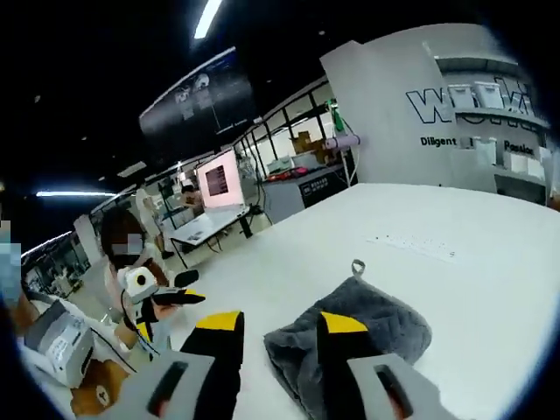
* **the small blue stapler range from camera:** not in this picture
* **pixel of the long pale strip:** (x=411, y=246)
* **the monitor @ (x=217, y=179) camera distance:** 29.0 in
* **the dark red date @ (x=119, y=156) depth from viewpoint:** not in this picture
